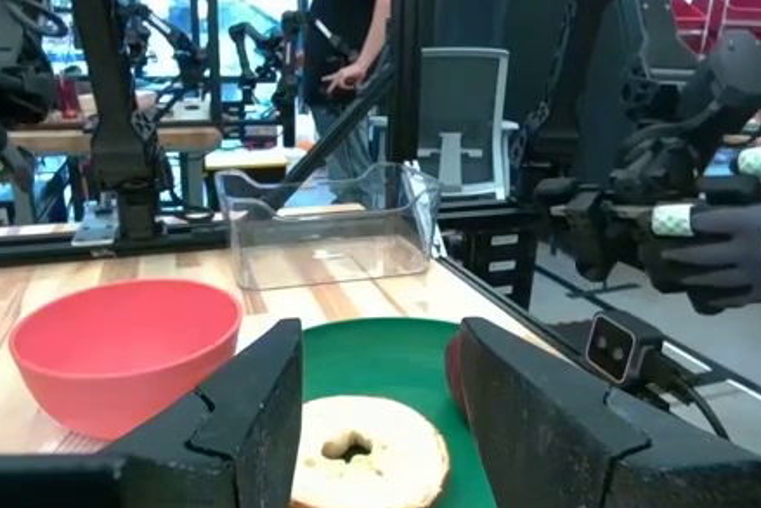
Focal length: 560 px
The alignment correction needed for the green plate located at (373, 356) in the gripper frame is 2.3 cm right and 18.0 cm down.
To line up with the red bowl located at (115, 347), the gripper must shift left.
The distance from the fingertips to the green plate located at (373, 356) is 34.7 cm.
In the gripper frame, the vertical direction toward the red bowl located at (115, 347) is down.
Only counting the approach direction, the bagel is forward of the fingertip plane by 13.5 cm.
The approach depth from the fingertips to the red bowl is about 28.3 cm.
